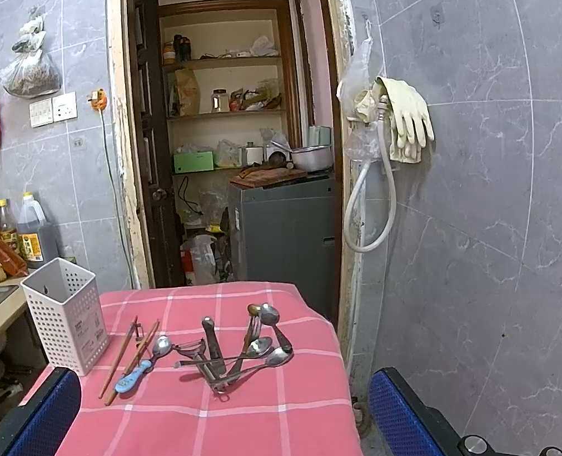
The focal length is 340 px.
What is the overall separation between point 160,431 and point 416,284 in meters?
0.820

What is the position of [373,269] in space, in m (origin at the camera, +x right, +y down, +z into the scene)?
(0.324, 0.137, 1.161)

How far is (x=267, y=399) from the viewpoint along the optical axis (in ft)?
1.328

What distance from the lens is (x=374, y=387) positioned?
0.106 meters

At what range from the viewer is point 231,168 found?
88.77 inches

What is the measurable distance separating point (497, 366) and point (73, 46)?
4.650 feet

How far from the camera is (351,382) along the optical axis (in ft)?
4.214

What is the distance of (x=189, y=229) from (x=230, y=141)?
2.220 ft

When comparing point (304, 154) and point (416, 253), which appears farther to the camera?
point (304, 154)

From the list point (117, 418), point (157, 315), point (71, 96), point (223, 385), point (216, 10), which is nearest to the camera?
point (117, 418)

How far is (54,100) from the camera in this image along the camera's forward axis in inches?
33.66

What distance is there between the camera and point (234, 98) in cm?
222.6

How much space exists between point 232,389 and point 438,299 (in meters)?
0.634

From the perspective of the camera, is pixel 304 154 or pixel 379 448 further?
pixel 304 154

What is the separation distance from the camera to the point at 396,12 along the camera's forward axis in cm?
84.1

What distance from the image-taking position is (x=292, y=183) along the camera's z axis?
1460 mm

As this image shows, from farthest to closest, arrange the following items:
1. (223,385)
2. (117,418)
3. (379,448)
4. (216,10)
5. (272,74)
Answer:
(272,74) > (216,10) > (379,448) > (223,385) > (117,418)

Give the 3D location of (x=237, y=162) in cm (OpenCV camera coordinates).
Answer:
(-28.0, -44.2, 225.8)

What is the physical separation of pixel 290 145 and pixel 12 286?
6.082ft

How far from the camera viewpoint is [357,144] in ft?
3.137

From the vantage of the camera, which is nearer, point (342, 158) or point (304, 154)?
point (342, 158)

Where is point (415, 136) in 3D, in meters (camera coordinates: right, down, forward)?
(0.350, -0.238, 0.814)

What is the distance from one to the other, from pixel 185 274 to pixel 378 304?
120.1 centimetres
